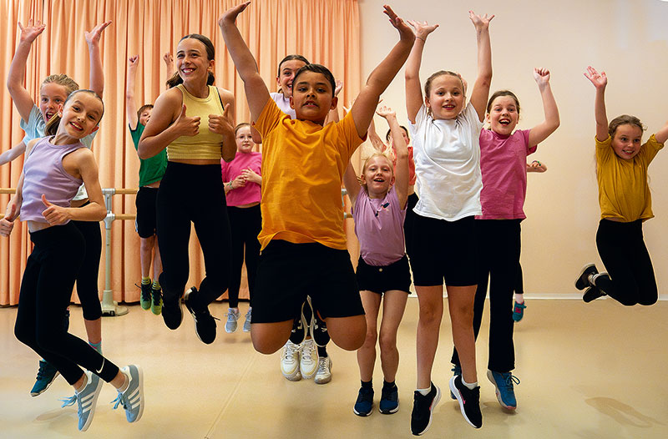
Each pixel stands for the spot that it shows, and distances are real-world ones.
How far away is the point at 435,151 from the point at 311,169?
0.60m

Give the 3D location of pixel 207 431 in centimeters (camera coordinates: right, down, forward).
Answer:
(-55, 93, 229)

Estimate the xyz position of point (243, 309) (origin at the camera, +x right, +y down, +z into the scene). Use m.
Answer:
(-0.86, 0.85, 4.93)

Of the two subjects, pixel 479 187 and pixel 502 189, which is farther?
pixel 502 189

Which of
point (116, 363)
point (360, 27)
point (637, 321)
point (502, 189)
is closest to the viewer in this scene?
point (502, 189)

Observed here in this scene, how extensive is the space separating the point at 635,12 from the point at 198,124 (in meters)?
5.14

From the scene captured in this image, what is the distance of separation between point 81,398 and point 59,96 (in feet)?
4.94

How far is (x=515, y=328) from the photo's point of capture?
4086mm

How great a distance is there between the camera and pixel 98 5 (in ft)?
16.4

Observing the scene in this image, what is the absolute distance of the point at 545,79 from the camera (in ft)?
8.74

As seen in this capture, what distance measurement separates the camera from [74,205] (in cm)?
264

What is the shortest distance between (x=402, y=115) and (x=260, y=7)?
1768mm

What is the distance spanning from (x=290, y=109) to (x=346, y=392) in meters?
1.54

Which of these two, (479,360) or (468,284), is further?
(479,360)

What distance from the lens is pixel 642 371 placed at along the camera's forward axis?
9.92 ft

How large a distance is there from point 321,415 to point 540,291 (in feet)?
12.0

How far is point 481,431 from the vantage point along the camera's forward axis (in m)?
2.29

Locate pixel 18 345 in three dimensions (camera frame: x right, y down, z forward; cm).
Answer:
(-217, 86, 359)

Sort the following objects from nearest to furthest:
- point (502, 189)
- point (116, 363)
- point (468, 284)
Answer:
point (468, 284), point (502, 189), point (116, 363)

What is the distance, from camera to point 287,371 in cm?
290

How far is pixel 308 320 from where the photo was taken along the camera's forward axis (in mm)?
2477

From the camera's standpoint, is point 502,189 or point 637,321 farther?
point 637,321

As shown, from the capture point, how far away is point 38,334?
6.82ft
